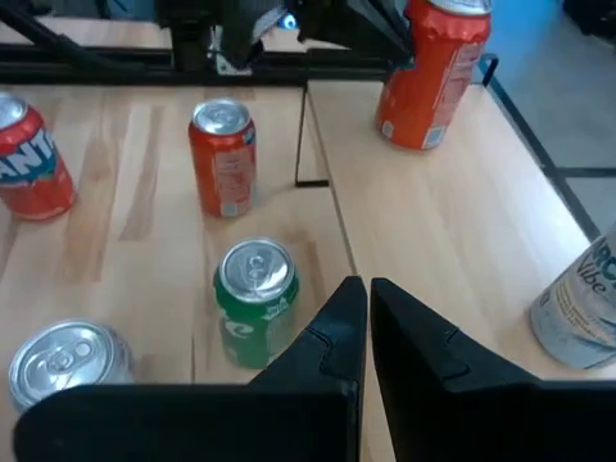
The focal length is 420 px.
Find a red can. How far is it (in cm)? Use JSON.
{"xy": [3, 134], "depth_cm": 35.7}
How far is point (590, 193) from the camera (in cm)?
190.9
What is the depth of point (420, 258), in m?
0.297
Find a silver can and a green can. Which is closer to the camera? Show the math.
Silver can: at (75, 354), depth ~ 24.8 cm
Green can: at (254, 277), depth ~ 29.3 cm
Depths: 24.8 < 29.3
Answer: silver can
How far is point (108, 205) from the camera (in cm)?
46.5
